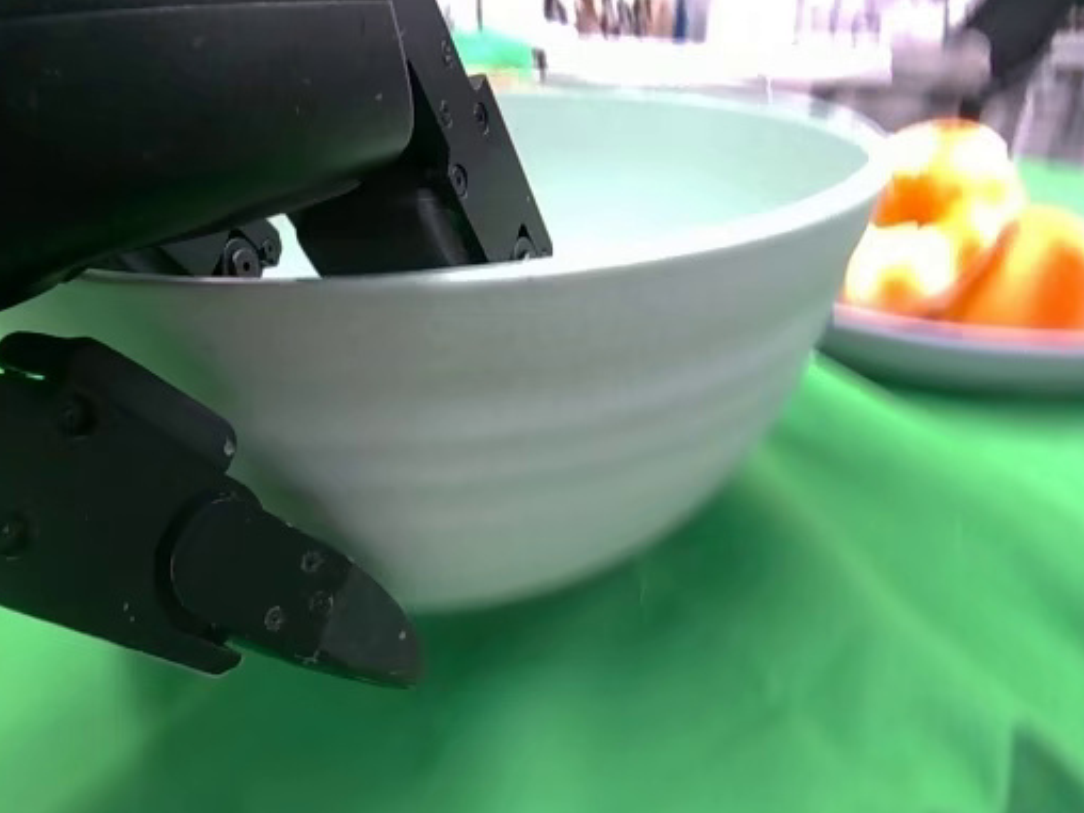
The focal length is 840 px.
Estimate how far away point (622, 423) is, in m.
0.128
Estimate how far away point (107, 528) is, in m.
0.096
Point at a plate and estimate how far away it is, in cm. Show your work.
Position in the image: (974, 353)
Endpoints: (956, 389), (963, 325)
Size in the image = √((963 − 956)² + (389 − 325)²) = 64 px
True size ≈ 2.3 cm
Distance from the camera = focal length × true size / size in the image = 840 × 2.3 / 64 = 30.2 cm
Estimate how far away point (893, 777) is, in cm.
14.7
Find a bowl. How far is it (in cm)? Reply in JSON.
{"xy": [587, 429], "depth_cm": 12.6}
